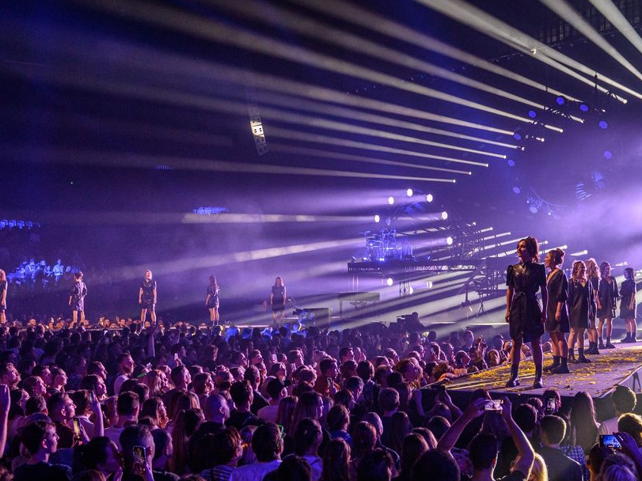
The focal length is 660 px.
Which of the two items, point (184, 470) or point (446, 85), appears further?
point (446, 85)

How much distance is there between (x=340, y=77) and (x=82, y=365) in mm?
12797

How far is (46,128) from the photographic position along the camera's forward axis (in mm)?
19670

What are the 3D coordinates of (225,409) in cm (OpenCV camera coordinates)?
(-70, 125, 486)

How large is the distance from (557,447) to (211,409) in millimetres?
2423

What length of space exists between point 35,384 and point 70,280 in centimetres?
1659

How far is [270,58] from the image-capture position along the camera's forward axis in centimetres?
1779

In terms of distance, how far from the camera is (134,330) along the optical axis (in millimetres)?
12862

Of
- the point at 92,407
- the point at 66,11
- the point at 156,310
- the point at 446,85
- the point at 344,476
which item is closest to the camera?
the point at 344,476

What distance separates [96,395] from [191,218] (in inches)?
715

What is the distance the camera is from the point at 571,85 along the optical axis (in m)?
18.5

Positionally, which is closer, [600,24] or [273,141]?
[600,24]

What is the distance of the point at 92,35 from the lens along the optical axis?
51.2 ft

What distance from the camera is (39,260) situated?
22014mm

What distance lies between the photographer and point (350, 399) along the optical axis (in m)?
5.24

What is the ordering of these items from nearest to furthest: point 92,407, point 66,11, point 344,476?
1. point 344,476
2. point 92,407
3. point 66,11

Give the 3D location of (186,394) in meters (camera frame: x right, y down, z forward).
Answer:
(-1.03, 1.18, 5.07)

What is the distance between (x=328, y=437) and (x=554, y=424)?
1.42 m

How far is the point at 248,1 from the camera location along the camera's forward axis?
584 inches

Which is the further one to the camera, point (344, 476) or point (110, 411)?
point (110, 411)

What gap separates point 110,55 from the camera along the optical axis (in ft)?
53.6

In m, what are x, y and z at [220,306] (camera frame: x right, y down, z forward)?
(-3.56, 2.35, 23.50)

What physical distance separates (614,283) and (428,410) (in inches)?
247
